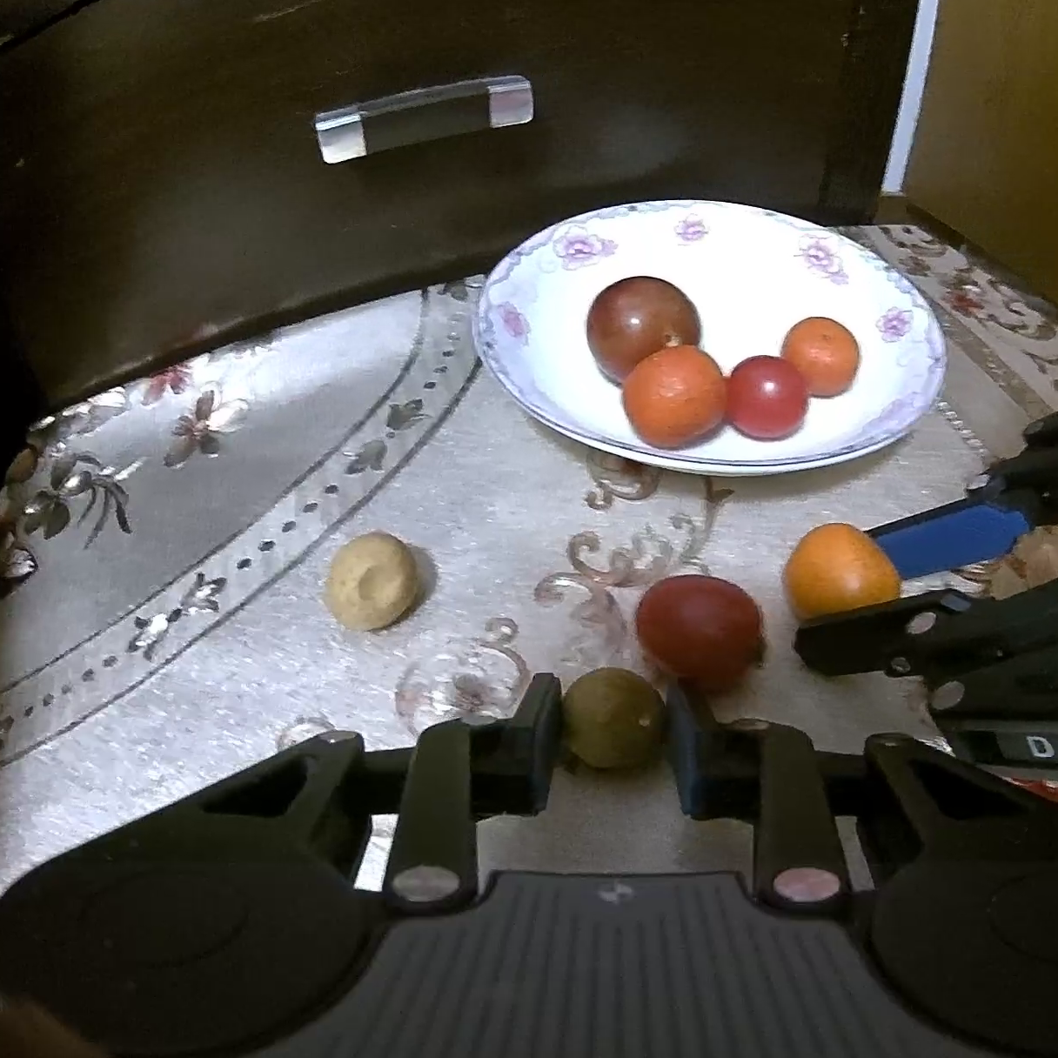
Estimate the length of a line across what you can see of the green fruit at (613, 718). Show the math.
Actual size ≈ 2.3 cm
Opposite edges: (613, 667), (613, 767)
Apparent size = 767 - 667 = 100 px
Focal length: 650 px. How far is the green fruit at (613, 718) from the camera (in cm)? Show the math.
Distance = focal length * actual size / apparent size = 650 * 2.3 / 100 = 14.9 cm
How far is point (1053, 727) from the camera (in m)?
0.089
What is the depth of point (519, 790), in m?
0.103
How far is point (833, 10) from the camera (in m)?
0.233
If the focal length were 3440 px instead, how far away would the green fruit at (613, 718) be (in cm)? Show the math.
Distance = focal length * actual size / apparent size = 3440 * 2.3 / 100 = 79.1 cm
